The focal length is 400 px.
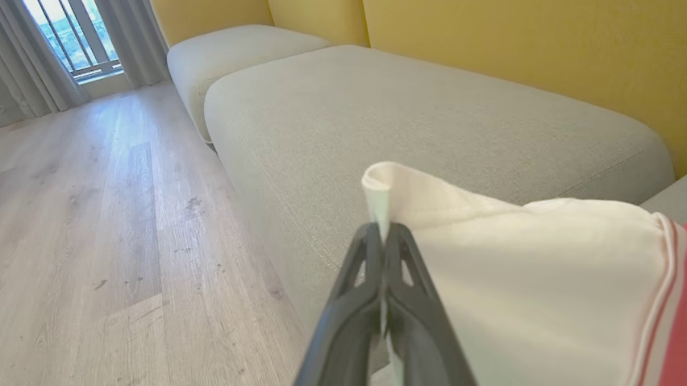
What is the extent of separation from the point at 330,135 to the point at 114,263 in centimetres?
83.4

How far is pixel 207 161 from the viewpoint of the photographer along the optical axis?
164.2cm

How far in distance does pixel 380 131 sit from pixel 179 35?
2.122 meters

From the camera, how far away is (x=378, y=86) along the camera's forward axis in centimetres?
83.6

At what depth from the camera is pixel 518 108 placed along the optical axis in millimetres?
623

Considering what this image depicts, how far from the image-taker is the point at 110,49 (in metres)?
3.098

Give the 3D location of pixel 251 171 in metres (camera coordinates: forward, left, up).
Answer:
(0.738, 0.166, 0.039)

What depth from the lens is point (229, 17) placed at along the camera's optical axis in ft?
7.707

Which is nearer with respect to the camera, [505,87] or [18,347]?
[505,87]

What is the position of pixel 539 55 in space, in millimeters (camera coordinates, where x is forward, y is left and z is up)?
(759, -391, 277)

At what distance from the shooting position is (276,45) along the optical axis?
1545 mm

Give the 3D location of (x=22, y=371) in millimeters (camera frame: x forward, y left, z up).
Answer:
(867, 689, -383)

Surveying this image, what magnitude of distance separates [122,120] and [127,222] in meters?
1.346

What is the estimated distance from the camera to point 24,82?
2.845 metres

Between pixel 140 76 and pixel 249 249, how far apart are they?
262.2cm

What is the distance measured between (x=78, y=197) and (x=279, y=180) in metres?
1.328

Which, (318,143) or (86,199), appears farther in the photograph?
(86,199)

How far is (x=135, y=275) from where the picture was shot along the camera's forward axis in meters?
1.081

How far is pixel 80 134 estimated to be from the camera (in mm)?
2322

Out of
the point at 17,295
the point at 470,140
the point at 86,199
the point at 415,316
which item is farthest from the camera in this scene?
the point at 86,199

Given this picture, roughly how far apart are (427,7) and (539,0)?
387 mm

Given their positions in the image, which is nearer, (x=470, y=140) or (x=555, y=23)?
(x=470, y=140)

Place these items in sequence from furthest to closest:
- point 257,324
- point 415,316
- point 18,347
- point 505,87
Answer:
point 18,347 > point 257,324 > point 505,87 > point 415,316
